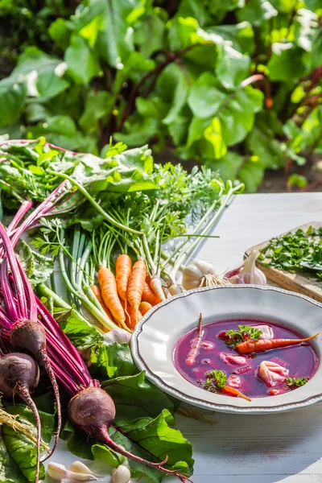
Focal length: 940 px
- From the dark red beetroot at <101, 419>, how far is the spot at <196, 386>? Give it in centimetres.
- 10.3 centimetres
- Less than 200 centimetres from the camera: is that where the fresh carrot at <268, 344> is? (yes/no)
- Yes
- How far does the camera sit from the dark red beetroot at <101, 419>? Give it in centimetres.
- 89.6 centimetres
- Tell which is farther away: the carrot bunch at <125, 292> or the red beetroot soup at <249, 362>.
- The carrot bunch
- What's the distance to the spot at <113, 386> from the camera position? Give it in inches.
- 37.3 inches
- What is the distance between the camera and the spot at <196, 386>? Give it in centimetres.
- 93.5 centimetres
